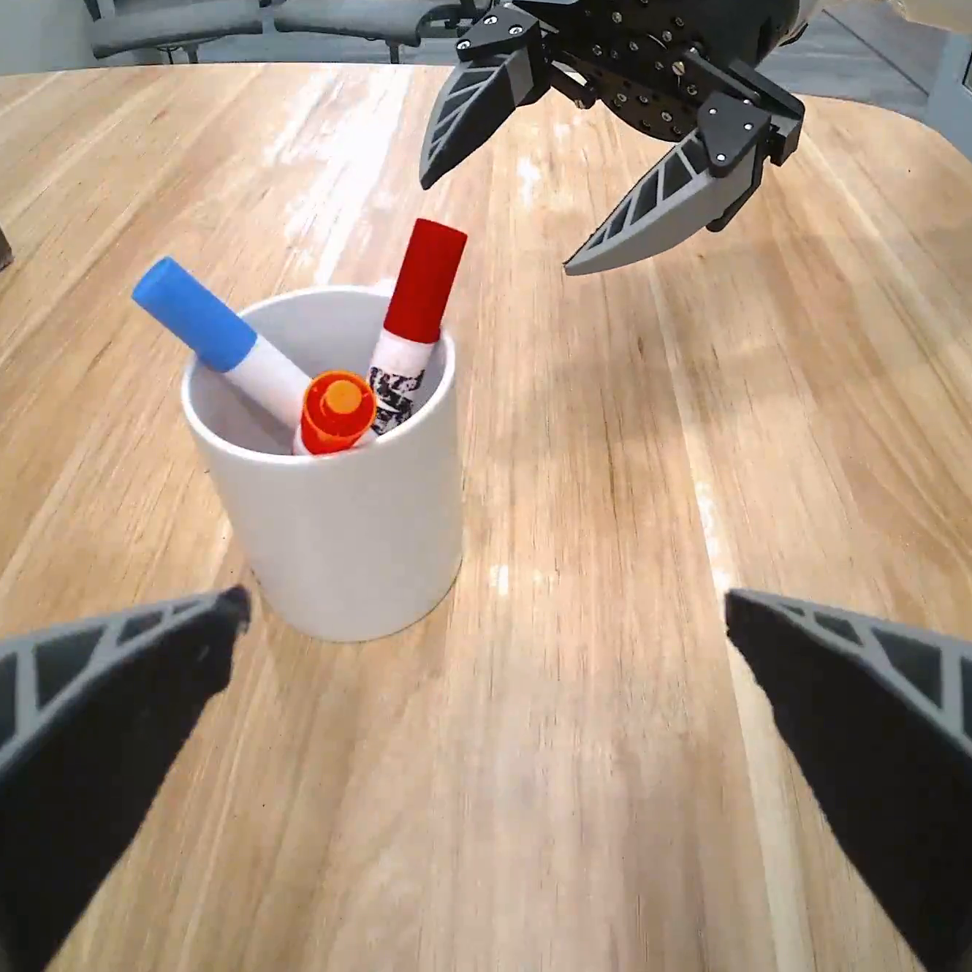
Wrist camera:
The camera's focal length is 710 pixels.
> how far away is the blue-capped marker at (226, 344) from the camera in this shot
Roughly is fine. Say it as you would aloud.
one hundred ninety-one millimetres
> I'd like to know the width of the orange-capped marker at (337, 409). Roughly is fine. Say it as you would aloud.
twenty millimetres
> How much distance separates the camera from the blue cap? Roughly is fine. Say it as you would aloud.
one hundred seventy-eight millimetres
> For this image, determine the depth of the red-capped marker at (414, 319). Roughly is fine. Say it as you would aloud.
one hundred ninety-eight millimetres
